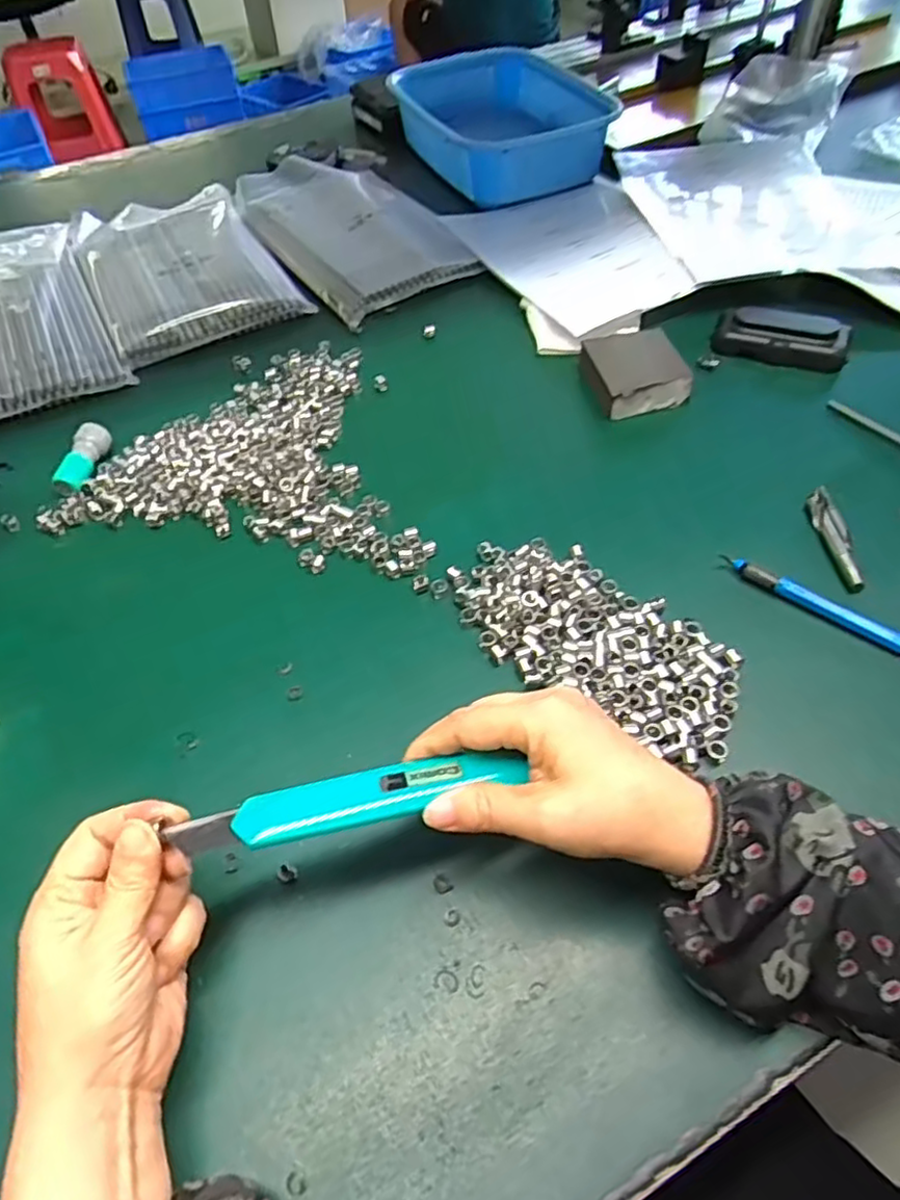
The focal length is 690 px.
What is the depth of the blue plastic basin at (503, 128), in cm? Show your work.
Edges: (399, 113), (620, 113)
Real size: about 27.4 cm
Size in pixels = 620 - 399 = 221 px
Distance from the camera = focal length * real size / size in pixels = 690 * 27.4 / 221 = 85.5 cm
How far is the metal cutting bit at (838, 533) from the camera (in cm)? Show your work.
Edges: (811, 493), (863, 589)
Real size: about 7.1 cm
Size in pixels = sqrt((863 - 811)^2 + (589 - 493)^2) = 109 px
Distance from the camera = focal length * real size / size in pixels = 690 * 7.1 / 109 = 44.9 cm
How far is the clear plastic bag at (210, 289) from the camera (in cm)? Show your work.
Edges: (97, 309), (270, 253)
Real size: about 19.5 cm
Size in pixels = sqrt((270 - 97)^2 + (309 - 253)^2) = 182 px
Distance from the camera = focal length * real size / size in pixels = 690 * 19.5 / 182 = 73.9 cm
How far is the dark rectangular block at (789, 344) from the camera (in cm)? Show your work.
Edges: (715, 327), (849, 349)
Real size: about 11.0 cm
Size in pixels = sqrt((849 - 715)^2 + (349 - 327)^2) = 136 px
Distance from the camera = focal length * real size / size in pixels = 690 * 11.0 / 136 = 55.8 cm
